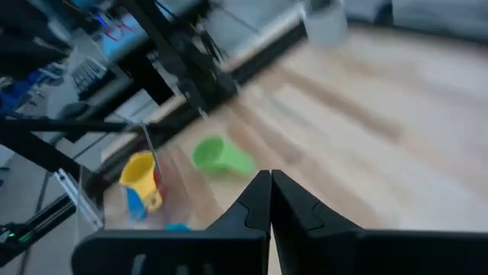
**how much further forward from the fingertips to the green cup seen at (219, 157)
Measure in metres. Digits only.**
0.300

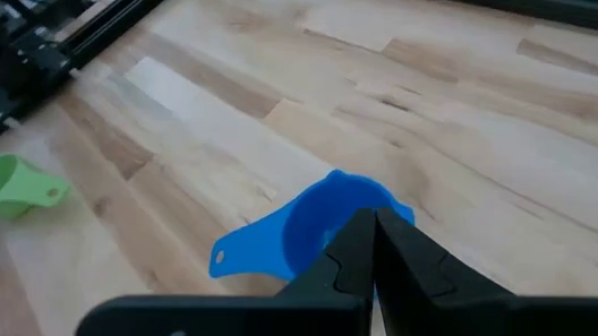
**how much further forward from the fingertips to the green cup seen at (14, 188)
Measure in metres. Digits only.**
0.240

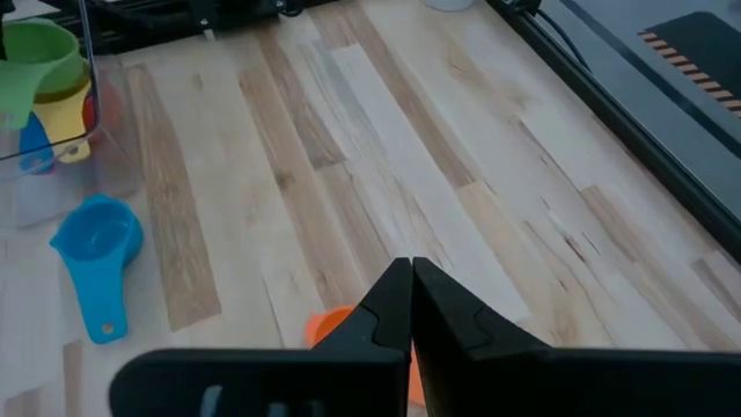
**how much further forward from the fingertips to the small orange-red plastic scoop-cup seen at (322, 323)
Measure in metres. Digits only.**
0.162

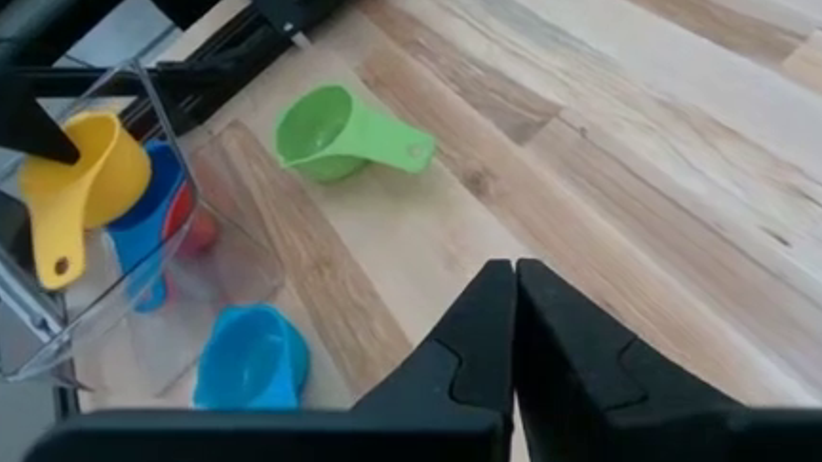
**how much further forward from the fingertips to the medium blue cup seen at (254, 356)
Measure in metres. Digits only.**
0.231

